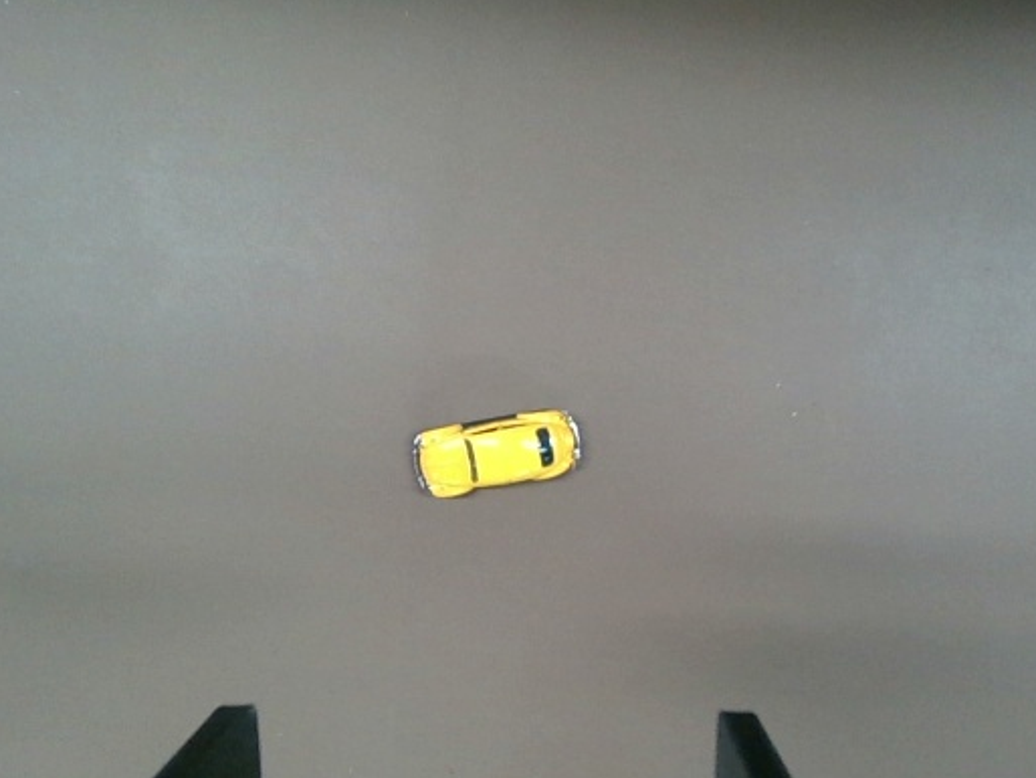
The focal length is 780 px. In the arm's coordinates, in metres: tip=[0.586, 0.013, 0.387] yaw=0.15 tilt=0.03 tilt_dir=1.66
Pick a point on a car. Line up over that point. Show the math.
Car: at (497, 455)
Going straight down, the gripper lands at: (524, 480)
Error right in the image ≈ -0.017 m
Error up in the image ≈ 0.022 m
Image right, in the arm's axes = (cos(yaw), sin(yaw)) = (cos(0.15), sin(0.15)) = (0.989, 0.149)
Image up, in the arm's axes = (-sin(yaw), cos(yaw)) = (-0.149, 0.989)
Move = error right × image right + error up × image up = -0.017 × (0.989, 0.149) + 0.022 × (-0.149, 0.989) = (-0.020, 0.019) m
New position = tip + move = (0.586, 0.013) + (-0.020, 0.019) = (0.566, 0.032) m
Length of the move = √((-0.020)² + 0.019²) = 0.028 m
Lined up before moving (within 0.02 m)? 0.028 ≥ 0.02, so no
